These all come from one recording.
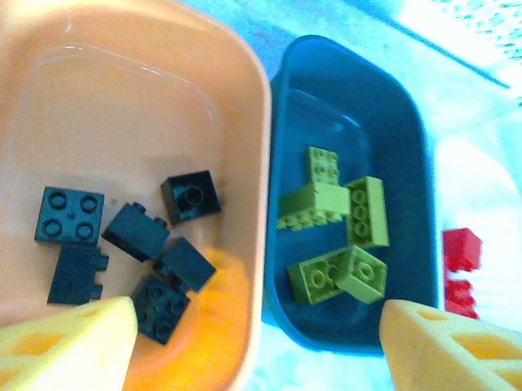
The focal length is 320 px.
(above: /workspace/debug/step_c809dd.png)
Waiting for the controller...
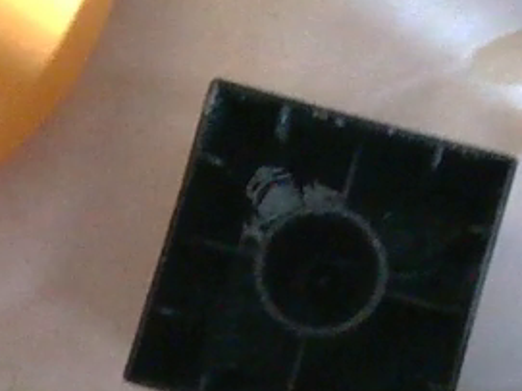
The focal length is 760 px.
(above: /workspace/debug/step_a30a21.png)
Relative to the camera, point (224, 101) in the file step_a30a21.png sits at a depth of 80 millimeters.
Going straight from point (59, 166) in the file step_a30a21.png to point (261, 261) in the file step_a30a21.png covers 41 millimeters.
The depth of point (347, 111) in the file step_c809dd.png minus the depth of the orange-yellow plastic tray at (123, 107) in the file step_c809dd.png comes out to 108 millimeters.
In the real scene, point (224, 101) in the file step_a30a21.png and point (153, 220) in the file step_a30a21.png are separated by 27 millimeters, point to point.
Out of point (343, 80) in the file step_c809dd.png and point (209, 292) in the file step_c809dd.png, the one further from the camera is point (343, 80) in the file step_c809dd.png.
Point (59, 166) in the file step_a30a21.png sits 104 millimeters from the camera.
